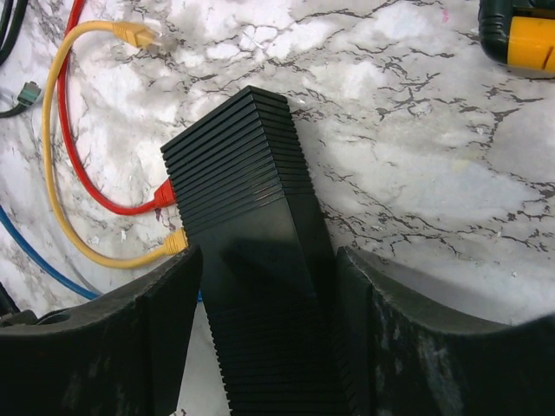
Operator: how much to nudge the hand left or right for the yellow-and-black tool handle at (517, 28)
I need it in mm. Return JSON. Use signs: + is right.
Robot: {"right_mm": 76}
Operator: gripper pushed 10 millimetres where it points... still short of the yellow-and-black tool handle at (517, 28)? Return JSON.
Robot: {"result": true}
